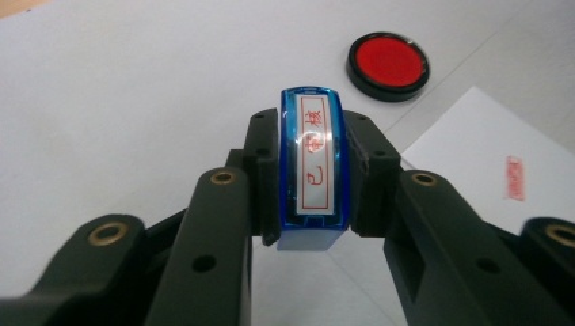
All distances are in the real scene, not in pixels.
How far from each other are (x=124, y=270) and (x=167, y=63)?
0.227 m

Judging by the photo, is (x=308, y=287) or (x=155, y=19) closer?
(x=308, y=287)

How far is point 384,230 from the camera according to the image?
3.61 inches

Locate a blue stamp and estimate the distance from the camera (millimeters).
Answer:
(312, 171), 97 millimeters

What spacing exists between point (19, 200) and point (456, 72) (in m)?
0.343

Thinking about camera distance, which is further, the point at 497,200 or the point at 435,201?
the point at 497,200

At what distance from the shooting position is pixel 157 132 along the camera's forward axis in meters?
0.213

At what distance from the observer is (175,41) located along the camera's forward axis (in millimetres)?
255

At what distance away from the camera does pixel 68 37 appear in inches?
9.80

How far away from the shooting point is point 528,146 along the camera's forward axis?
0.747 ft

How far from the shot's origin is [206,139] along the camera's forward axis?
21.3cm

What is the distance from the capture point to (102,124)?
0.698ft

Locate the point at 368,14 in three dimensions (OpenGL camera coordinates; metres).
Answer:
(0.079, 0.146, -0.287)

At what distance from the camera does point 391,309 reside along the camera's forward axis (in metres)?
0.169

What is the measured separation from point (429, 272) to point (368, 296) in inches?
4.90

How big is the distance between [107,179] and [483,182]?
261 mm

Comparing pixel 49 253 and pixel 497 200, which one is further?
pixel 497 200

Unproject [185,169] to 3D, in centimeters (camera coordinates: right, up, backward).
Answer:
(-7.0, -0.4, -20.1)
